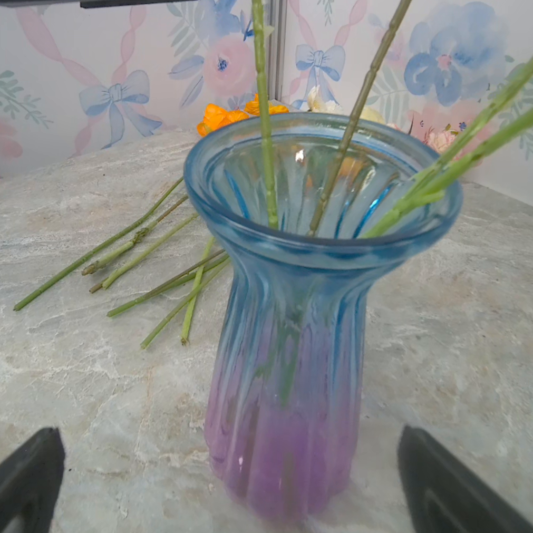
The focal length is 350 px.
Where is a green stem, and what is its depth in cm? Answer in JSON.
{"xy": [150, 211], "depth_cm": 51.1}
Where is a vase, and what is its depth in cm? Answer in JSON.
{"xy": [287, 275], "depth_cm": 11.9}
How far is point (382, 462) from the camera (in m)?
0.26
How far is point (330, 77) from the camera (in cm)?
75.3
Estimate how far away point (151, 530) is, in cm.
23.5
